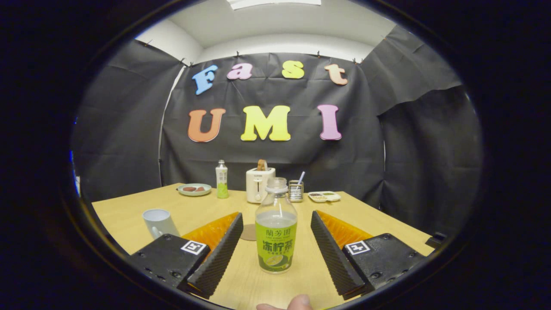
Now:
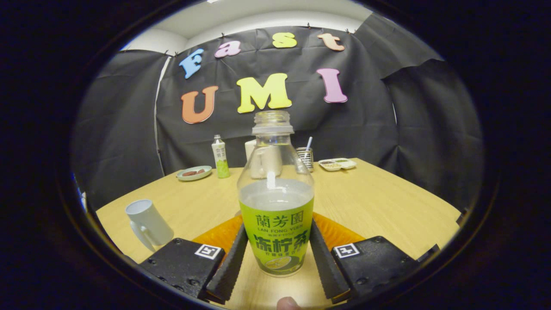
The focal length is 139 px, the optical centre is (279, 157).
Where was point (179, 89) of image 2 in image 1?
[189, 104]
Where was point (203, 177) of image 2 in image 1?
[203, 194]
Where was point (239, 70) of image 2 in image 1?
[247, 97]
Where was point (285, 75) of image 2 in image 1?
[288, 109]
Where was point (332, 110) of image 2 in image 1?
[326, 146]
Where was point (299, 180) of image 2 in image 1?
[291, 216]
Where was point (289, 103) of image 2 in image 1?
[288, 137]
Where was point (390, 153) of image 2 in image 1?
[376, 187]
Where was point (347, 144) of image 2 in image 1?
[335, 178]
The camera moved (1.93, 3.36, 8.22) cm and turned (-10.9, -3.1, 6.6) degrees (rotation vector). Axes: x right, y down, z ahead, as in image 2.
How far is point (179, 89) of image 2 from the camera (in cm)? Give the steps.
Same point in image 1: (189, 104)
Lens distortion: too large to triangulate
Depth: about 71.2 cm
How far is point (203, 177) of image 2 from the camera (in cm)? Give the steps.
Same point in image 1: (203, 194)
Lens distortion: too large to triangulate
Depth: about 56.9 cm
